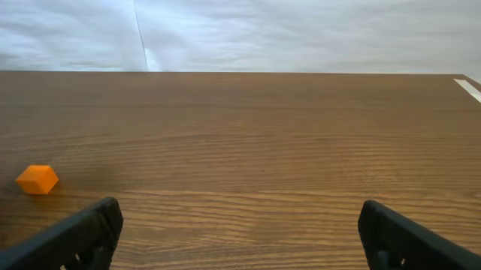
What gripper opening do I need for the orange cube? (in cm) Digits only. 4.3
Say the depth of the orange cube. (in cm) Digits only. 29.6
